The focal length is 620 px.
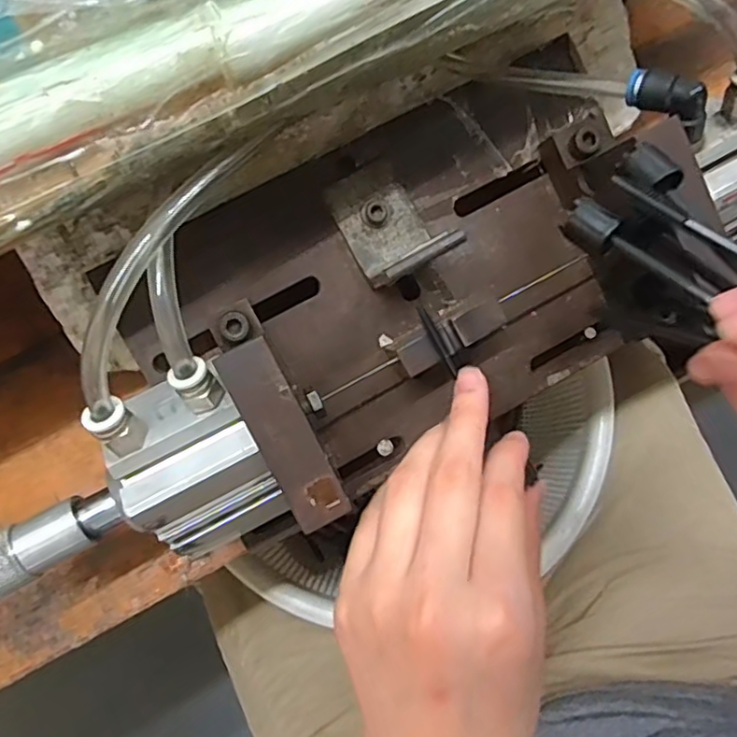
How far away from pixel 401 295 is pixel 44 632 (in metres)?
0.235

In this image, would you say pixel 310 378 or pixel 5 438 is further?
pixel 5 438

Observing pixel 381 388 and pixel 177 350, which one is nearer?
pixel 177 350

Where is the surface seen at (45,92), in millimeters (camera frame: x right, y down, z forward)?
(-93, -79, 179)

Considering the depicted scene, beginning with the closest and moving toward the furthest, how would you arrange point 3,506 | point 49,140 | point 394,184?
point 49,140
point 394,184
point 3,506

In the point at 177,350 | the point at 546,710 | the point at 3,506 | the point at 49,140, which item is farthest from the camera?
the point at 546,710

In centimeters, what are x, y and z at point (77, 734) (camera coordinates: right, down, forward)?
(-46.0, 58.0, 98.2)

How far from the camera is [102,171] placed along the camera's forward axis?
0.636 ft

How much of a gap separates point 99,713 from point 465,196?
1.068 metres

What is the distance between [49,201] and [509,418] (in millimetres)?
478

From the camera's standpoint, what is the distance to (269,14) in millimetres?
187

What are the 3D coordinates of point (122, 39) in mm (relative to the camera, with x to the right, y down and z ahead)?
(-73, -98, 185)

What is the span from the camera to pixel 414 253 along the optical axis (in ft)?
0.781

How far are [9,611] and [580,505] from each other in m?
0.390

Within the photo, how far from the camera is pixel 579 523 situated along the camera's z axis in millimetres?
483

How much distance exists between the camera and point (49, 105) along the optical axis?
0.180 meters

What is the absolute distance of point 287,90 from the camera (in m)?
0.201

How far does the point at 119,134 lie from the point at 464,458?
0.153 meters

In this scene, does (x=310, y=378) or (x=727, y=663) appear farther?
(x=727, y=663)

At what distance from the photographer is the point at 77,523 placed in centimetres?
23.9

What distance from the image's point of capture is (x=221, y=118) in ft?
0.652

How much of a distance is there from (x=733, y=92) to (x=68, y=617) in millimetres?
375

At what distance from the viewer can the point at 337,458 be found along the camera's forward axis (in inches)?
11.44
